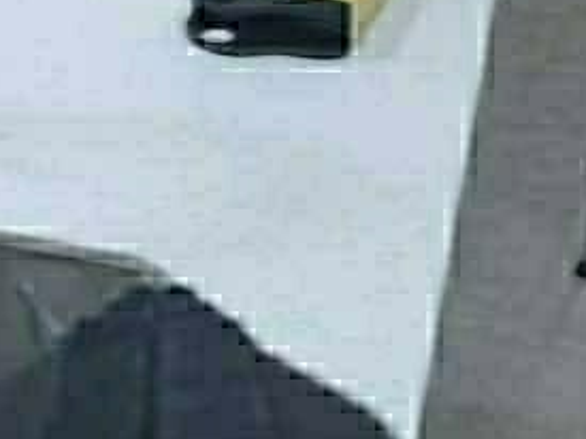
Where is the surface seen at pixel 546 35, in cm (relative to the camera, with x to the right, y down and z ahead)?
(47.8, -34.9, 263.3)

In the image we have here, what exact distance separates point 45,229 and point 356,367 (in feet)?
0.642

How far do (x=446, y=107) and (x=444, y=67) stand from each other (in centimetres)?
5.2

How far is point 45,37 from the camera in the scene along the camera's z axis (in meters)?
0.917

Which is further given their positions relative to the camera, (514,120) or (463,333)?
(514,120)

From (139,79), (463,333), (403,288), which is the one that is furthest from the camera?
(463,333)

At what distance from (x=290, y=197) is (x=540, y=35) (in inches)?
76.22

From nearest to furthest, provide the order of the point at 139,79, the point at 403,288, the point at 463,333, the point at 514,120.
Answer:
1. the point at 403,288
2. the point at 139,79
3. the point at 463,333
4. the point at 514,120

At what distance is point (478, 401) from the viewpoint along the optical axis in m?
1.844

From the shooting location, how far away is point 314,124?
84.6cm

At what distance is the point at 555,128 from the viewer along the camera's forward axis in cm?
237.0

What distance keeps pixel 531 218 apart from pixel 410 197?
4.635 feet

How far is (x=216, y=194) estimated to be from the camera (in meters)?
0.781

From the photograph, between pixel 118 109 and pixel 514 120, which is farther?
pixel 514 120

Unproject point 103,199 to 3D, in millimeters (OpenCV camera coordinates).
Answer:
(-107, -12, 774)

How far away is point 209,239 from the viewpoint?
74.9 cm

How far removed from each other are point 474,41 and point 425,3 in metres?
0.062

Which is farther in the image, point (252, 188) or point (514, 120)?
point (514, 120)

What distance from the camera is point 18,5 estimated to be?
0.950 m

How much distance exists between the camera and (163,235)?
749 millimetres

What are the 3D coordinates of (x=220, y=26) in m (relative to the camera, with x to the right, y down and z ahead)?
(-0.048, -0.127, 0.908)

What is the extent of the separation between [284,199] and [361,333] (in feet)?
0.393

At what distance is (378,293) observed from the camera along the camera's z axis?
2.359ft
